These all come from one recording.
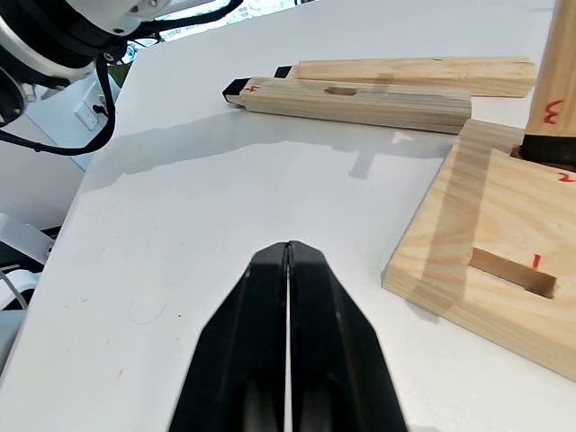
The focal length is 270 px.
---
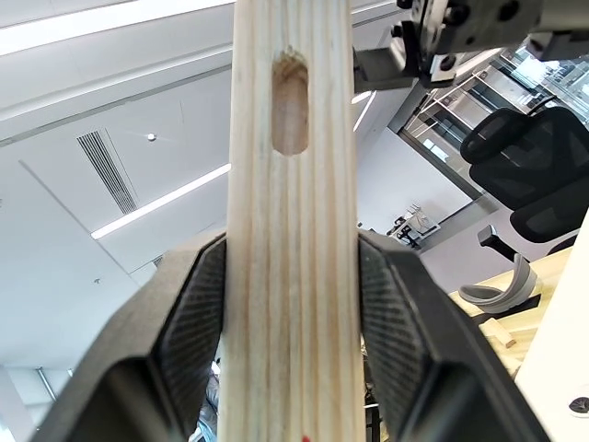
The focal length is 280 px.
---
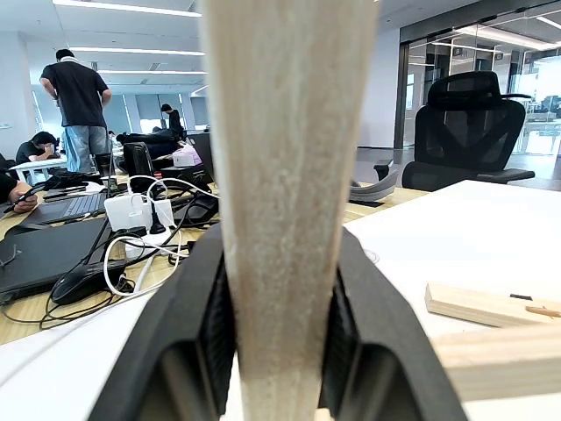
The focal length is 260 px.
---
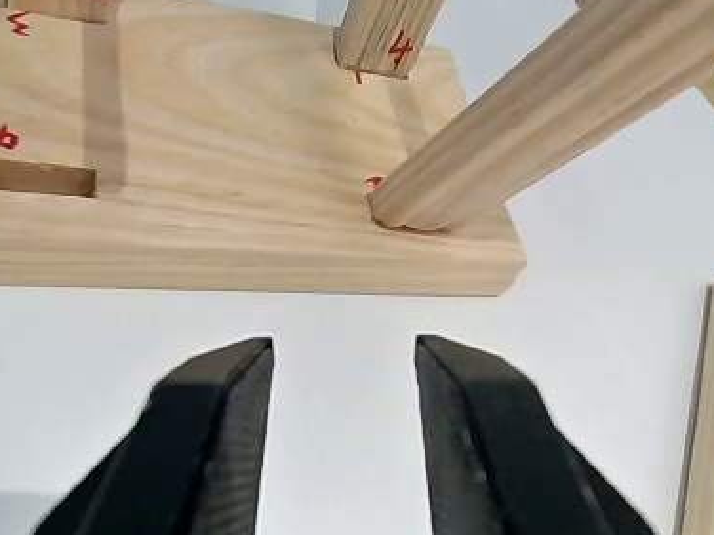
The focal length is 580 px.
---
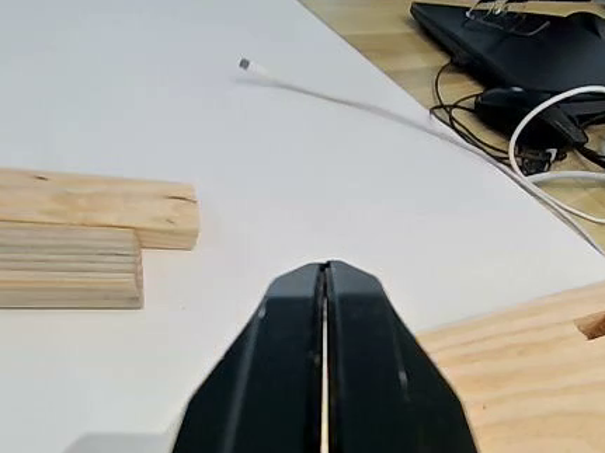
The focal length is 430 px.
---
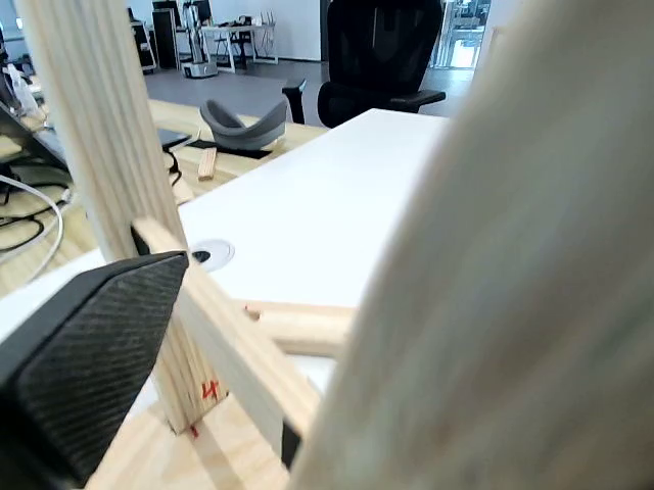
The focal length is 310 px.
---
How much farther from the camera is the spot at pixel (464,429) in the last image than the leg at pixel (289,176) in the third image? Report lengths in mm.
22 mm.
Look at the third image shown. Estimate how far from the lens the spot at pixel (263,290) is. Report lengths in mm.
About 60 mm.
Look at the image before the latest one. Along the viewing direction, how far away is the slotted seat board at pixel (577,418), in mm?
About 186 mm.
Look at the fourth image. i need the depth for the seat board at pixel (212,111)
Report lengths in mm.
About 230 mm.
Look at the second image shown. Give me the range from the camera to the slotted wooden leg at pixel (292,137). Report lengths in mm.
About 95 mm.
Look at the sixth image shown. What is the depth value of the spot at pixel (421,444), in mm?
About 76 mm.
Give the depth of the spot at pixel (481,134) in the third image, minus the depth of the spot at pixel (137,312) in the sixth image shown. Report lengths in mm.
1126 mm.
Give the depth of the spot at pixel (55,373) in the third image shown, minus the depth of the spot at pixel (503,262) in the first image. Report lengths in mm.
156 mm.
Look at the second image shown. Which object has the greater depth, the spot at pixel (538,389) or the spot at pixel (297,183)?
The spot at pixel (538,389).
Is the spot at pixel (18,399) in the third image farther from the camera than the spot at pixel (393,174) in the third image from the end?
Yes.
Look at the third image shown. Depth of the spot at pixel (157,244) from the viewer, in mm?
About 572 mm.
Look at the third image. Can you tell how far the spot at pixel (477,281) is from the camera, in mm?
About 385 mm.
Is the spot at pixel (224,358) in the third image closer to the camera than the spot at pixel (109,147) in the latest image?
Yes.
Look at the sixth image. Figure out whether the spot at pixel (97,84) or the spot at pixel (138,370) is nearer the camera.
The spot at pixel (138,370).
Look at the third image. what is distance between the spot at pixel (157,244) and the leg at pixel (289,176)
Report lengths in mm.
About 589 mm.
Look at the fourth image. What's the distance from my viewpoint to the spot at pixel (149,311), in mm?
About 204 mm.
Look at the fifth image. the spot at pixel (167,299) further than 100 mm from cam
Yes.
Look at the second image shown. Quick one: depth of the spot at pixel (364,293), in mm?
About 82 mm.
